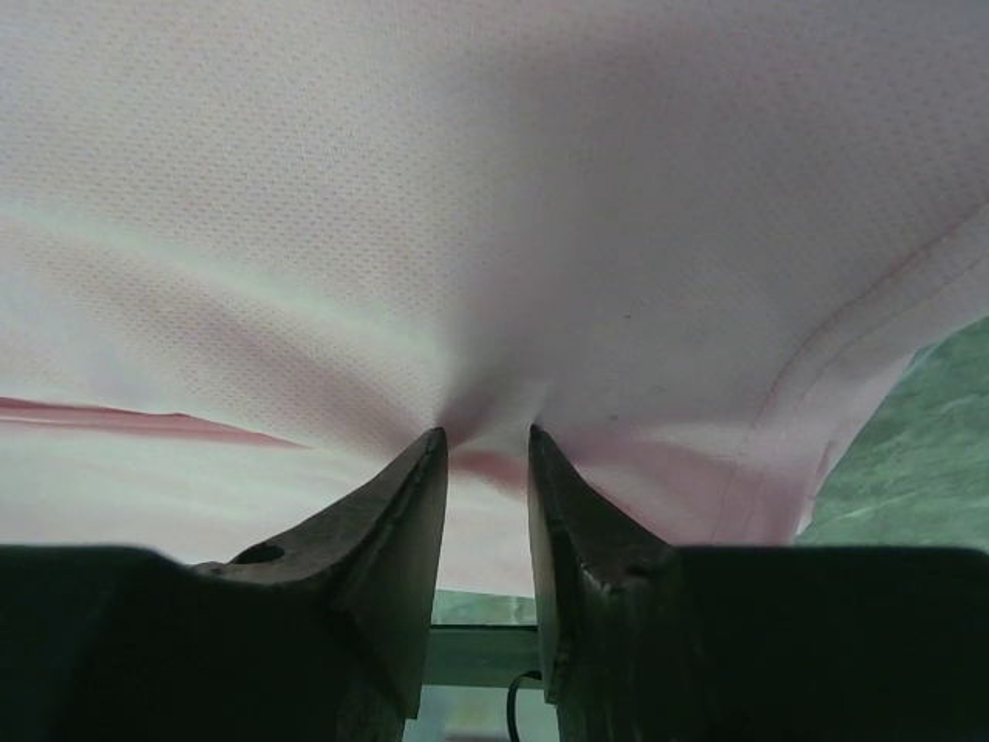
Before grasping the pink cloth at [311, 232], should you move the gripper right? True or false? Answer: false
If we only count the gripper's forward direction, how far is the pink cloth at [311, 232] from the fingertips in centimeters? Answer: 0.8
